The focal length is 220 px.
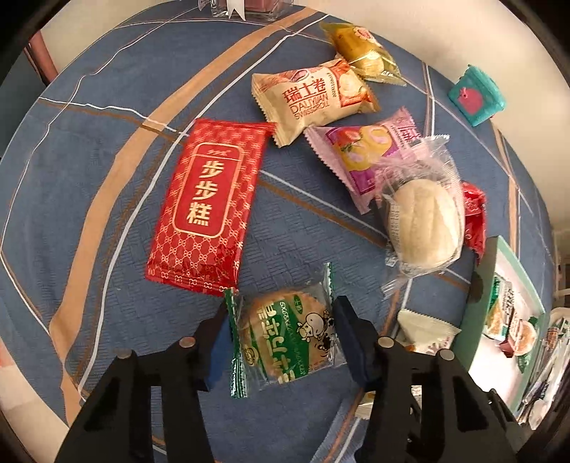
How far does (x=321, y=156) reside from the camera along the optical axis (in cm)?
13.2

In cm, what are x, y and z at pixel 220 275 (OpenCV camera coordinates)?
(-3.6, 1.7, 11.9)

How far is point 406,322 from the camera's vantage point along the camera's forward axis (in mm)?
132

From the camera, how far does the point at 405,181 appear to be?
0.112 m

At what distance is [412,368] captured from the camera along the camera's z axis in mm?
62

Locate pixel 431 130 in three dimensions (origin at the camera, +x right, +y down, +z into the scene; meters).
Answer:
(0.164, -0.127, 0.177)

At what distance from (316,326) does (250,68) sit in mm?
226

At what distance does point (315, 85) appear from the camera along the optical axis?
0.400ft

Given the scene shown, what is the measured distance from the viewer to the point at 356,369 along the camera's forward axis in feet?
0.231

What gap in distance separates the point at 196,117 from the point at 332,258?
5.82 inches

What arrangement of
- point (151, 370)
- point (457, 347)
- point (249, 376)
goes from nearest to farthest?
point (151, 370) < point (249, 376) < point (457, 347)

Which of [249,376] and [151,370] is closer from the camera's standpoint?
[151,370]

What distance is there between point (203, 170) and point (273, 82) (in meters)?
0.080

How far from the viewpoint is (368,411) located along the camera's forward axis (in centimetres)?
11.6

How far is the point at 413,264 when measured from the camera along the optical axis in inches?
4.34

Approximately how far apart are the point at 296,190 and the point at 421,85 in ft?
0.873

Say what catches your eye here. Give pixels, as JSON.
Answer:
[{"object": "clear green-trimmed round biscuit packet", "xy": [285, 338]}]
